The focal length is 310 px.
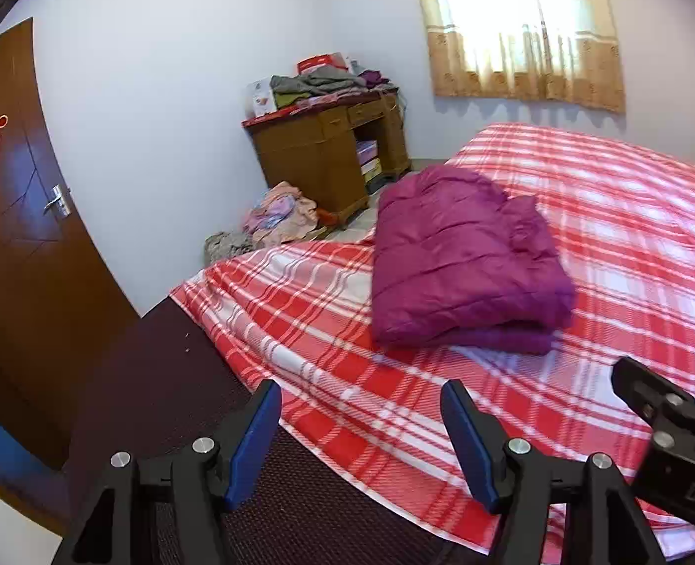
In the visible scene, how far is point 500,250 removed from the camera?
0.272 m

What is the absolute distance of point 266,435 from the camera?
9.2 centimetres

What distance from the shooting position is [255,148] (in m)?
1.895

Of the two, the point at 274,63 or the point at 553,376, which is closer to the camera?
the point at 553,376

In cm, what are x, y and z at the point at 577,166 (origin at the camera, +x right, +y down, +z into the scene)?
(63.5, -34.2, 64.4)

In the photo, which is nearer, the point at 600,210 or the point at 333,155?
the point at 600,210

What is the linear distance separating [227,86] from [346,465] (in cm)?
211.6

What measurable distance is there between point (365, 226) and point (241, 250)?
75.4 cm

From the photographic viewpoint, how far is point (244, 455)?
0.072 metres

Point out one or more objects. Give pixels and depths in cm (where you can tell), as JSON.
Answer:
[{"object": "magenta padded jacket", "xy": [466, 260], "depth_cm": 27.3}, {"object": "brown door", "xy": [19, 210]}, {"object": "wooden desk", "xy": [327, 150], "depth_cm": 165.8}, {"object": "curtained window", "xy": [525, 26]}]

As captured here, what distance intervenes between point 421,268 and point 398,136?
2.312 meters

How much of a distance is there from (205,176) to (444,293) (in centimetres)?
181.6

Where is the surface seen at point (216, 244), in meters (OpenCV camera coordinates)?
(-0.775, -0.235, 1.712)

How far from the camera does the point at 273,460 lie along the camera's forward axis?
0.762 ft

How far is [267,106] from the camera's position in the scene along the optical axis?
5.522ft

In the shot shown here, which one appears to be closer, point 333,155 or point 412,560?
point 412,560

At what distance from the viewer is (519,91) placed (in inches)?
64.19

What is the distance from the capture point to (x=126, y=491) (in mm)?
47
